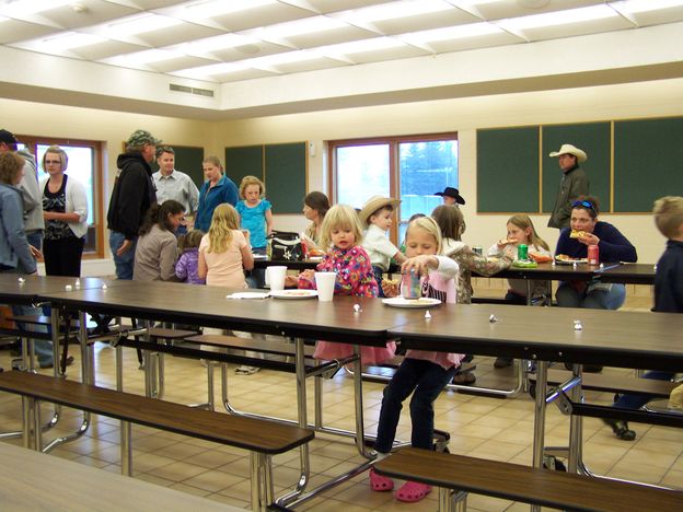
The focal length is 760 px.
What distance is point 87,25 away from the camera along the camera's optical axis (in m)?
7.33

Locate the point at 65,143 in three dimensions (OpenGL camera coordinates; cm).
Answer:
(-381, 155, -1044)

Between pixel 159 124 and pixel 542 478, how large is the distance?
10416 millimetres

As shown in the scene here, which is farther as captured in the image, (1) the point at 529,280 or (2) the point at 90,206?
(2) the point at 90,206

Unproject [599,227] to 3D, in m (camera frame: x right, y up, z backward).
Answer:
(1.78, 0.20, -5.22)

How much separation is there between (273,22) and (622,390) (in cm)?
541

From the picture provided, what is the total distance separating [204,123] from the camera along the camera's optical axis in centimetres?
1225

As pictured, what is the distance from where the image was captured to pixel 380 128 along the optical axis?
10774 mm

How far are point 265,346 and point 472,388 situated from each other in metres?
1.41

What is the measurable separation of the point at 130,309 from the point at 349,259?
96 cm

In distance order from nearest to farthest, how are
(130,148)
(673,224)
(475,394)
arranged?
(673,224) → (475,394) → (130,148)

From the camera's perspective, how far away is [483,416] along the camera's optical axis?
13.3 ft

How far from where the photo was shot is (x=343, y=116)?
11.0m

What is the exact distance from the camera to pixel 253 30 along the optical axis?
301 inches

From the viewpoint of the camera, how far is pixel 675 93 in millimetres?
8612

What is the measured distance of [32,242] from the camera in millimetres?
5483

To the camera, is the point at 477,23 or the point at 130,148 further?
the point at 477,23

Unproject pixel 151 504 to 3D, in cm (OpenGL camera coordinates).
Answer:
(-30, -40, -121)

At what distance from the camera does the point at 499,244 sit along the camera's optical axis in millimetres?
5153

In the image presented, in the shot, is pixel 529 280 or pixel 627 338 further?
pixel 529 280

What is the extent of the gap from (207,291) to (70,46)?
569 centimetres

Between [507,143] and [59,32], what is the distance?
543 cm

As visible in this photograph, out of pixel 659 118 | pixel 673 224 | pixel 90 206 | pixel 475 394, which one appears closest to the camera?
pixel 673 224
